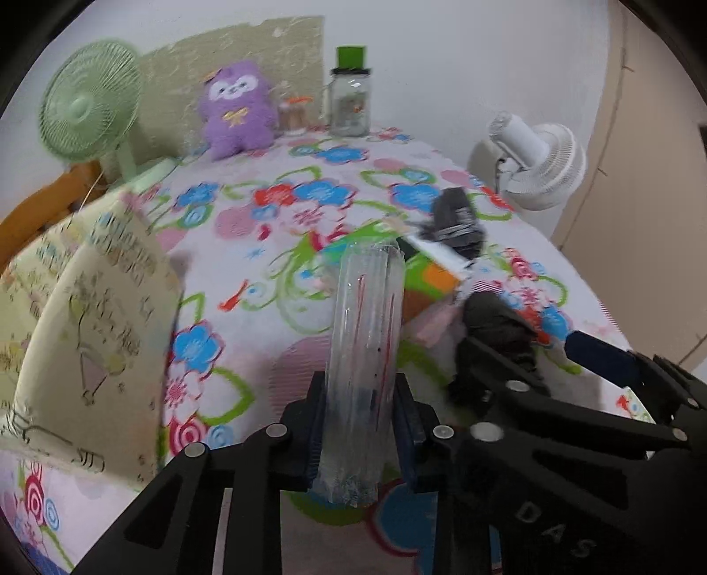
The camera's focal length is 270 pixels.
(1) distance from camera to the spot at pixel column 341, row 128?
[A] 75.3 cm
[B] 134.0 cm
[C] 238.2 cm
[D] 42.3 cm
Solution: D
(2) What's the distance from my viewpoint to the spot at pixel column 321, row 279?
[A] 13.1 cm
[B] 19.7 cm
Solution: B
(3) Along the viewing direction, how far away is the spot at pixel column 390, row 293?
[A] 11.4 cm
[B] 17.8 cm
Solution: A
